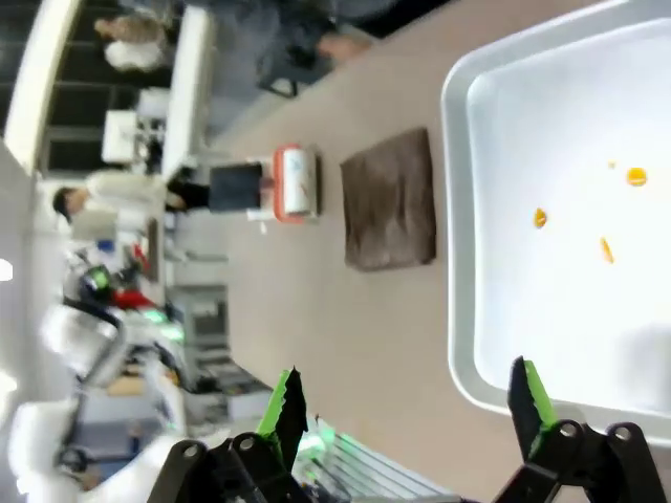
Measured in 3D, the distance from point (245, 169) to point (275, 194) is 6.3 centimeters.
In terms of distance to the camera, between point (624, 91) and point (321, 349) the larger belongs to point (321, 349).
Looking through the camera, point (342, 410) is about 56.1 centimeters away.
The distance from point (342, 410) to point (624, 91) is 54.6 centimeters.
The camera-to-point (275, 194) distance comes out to 59.8 centimeters.
